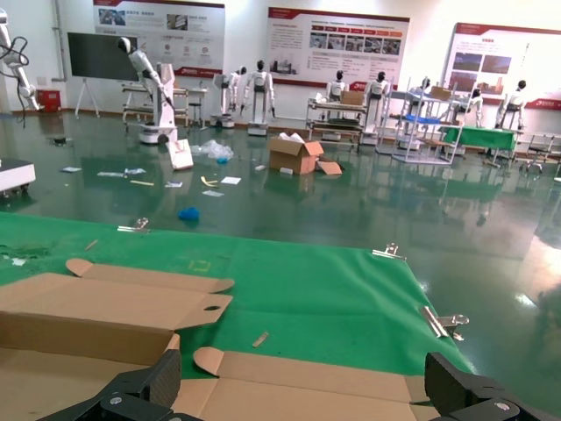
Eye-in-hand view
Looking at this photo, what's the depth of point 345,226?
3002 mm.

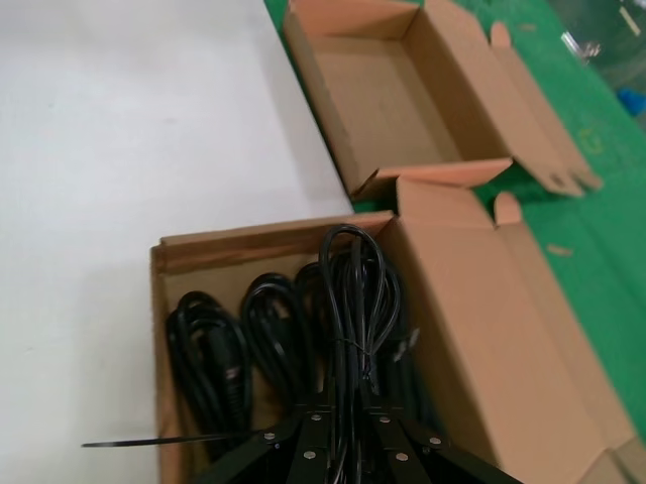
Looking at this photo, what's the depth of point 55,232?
277 mm.

